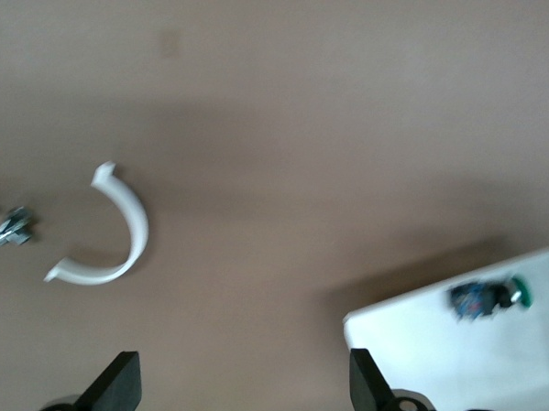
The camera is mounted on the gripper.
How far does the point at [413, 349] sit to either side of the jaws? Use mm. No need to be exact.

Right by 222 millimetres.

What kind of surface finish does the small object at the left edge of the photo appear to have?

Shiny and metallic

tcp to the point at [486, 297] along the approach axis, how far
Use mm. No need to be exact.

291 millimetres.

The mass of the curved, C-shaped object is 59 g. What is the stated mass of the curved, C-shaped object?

59 g

Does the TCP fall short of the point at [413, 349] after 200 millimetres along its heading?

Yes.

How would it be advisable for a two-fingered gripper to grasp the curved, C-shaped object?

Gently, across the middle of its curve

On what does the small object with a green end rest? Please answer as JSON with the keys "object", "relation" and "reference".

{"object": "small object with a green end", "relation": "on", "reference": "white flat surface"}

